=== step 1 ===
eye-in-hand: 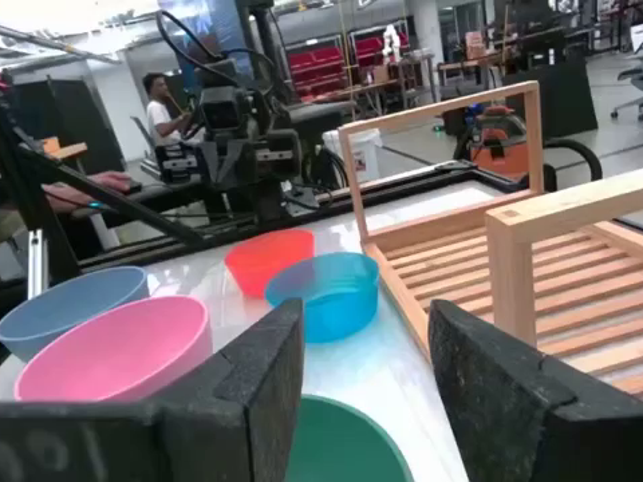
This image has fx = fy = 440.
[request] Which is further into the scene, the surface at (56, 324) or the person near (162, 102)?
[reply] Probably the person near (162, 102).
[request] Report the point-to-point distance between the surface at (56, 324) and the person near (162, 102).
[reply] I'd say 4.67 m.
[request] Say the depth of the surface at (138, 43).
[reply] Estimated at 4.72 m.
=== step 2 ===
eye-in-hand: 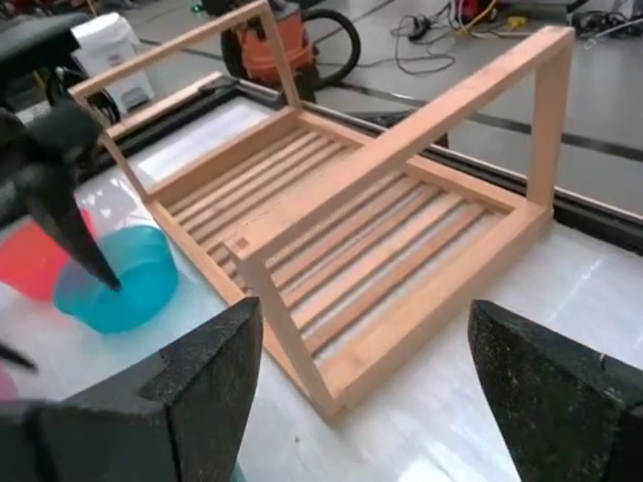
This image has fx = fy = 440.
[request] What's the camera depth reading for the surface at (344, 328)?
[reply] Close to 0.36 m.
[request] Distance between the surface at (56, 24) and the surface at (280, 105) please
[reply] Around 0.76 m.
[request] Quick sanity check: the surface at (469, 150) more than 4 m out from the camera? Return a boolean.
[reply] false
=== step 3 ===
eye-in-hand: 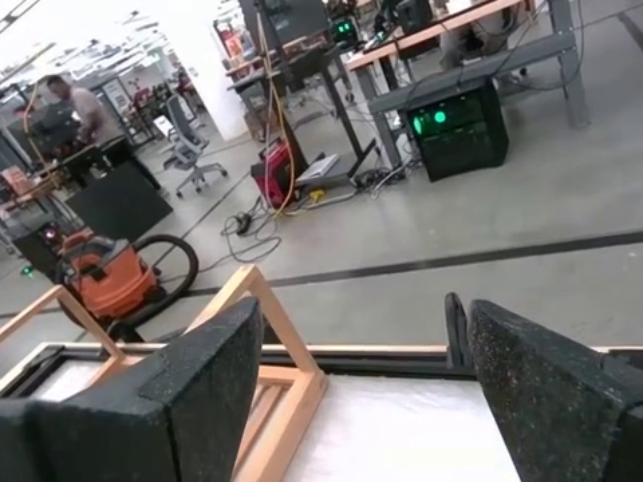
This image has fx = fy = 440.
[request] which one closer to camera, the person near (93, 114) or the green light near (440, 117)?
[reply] The green light is the nearer one.
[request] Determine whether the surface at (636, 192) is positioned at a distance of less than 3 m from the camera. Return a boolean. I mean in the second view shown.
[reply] true
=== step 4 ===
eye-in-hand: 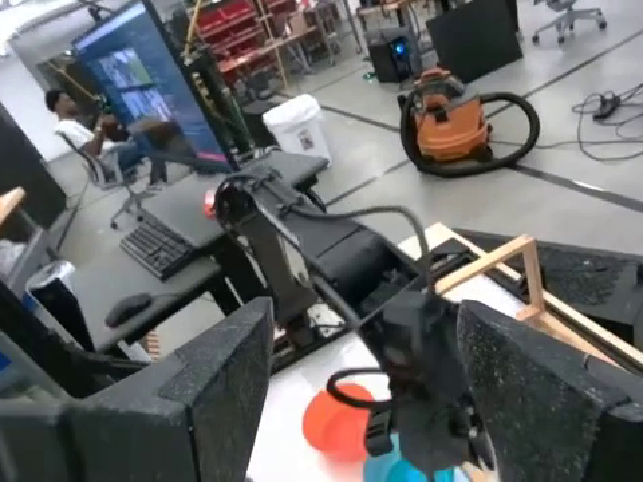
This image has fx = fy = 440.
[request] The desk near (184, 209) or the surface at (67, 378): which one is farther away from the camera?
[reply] The desk near (184, 209), I'd say.
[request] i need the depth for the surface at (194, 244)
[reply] 1.25 m, roughly.
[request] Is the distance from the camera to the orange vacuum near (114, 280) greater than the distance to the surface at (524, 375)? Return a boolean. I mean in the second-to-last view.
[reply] true
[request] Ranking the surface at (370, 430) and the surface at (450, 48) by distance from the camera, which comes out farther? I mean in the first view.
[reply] The surface at (450, 48) is further.
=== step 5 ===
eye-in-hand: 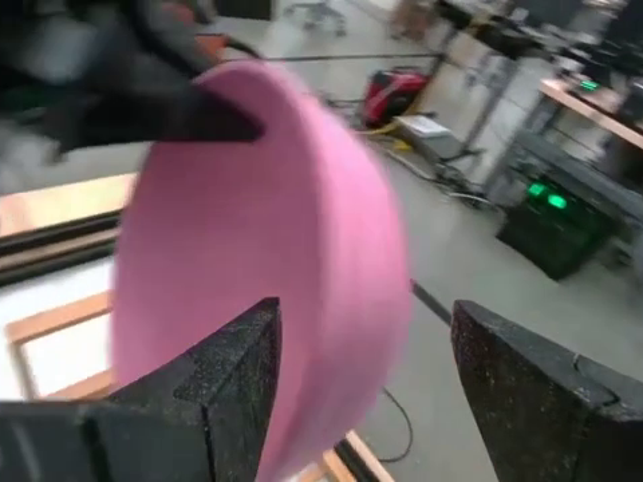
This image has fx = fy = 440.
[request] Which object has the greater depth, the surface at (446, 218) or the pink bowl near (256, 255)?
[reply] The surface at (446, 218) is the more distant one.
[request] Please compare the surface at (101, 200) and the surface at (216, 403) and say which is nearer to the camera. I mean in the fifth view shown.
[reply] The closer one is the surface at (216, 403).
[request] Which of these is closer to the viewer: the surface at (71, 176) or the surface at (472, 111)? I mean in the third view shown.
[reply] The closer one is the surface at (472, 111).
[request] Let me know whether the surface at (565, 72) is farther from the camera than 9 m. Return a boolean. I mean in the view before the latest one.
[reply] false
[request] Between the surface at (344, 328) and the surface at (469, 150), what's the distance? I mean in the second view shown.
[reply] Estimated: 1.88 m.
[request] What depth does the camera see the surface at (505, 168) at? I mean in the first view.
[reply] 3.28 m.
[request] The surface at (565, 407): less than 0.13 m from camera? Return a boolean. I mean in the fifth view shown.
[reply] true
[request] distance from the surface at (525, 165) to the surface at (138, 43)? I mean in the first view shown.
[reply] They're about 4.13 m apart.
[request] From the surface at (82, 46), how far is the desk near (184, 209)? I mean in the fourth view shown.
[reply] I get 0.63 m.
